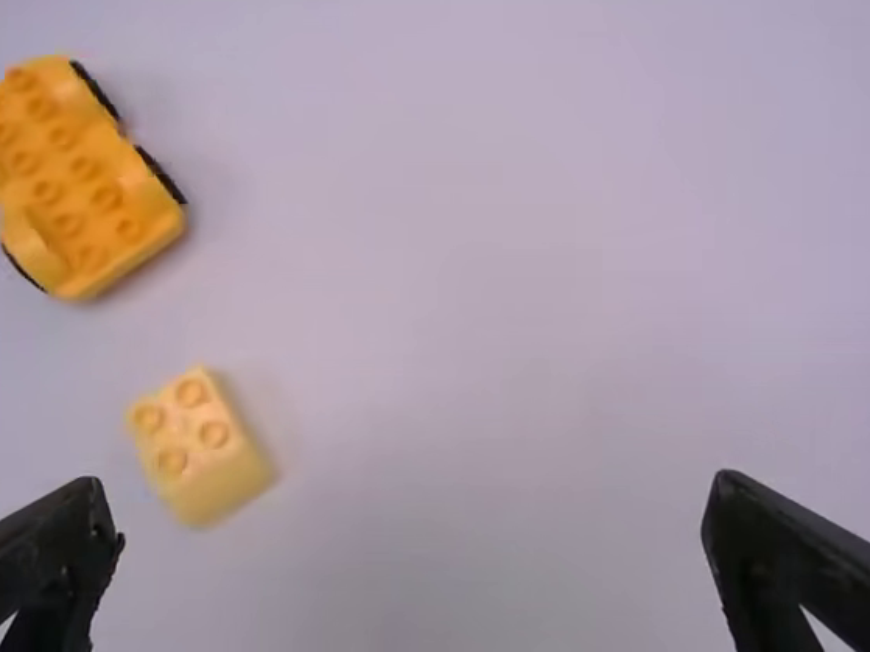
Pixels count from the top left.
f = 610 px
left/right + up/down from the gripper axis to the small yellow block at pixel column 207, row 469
left 6.6 cm and down 7.0 cm
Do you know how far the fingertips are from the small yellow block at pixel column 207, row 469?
12.8 cm
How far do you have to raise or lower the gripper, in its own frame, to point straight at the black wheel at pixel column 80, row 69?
up 4.5 cm
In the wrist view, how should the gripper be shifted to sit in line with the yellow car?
left 11.7 cm and up 0.1 cm
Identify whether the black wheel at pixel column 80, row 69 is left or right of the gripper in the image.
left
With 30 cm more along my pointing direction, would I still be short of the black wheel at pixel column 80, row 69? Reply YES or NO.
NO
